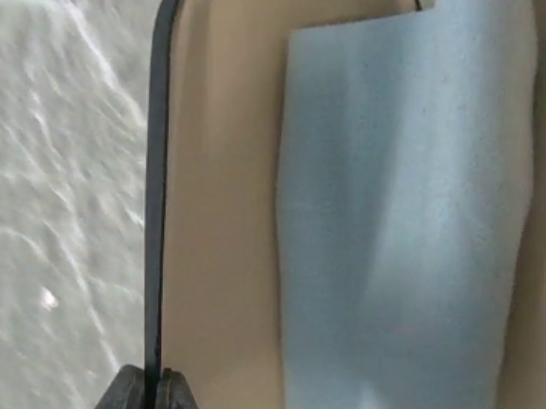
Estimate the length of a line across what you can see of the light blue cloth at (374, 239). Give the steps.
Real size ≈ 4.9 cm
Opposite edges: (279, 237), (519, 244)
Apparent size = √((519 - 279)² + (244 - 237)²) = 240 px
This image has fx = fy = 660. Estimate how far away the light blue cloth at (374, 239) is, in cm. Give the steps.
Depth = focal length × real size / apparent size = 660 × 4.9 / 240 = 13.5 cm
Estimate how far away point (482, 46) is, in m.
0.114
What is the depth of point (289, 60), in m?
0.136
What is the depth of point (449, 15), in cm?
11.7
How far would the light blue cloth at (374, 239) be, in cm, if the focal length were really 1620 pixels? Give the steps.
Depth = focal length × real size / apparent size = 1620 × 4.9 / 240 = 33.1 cm
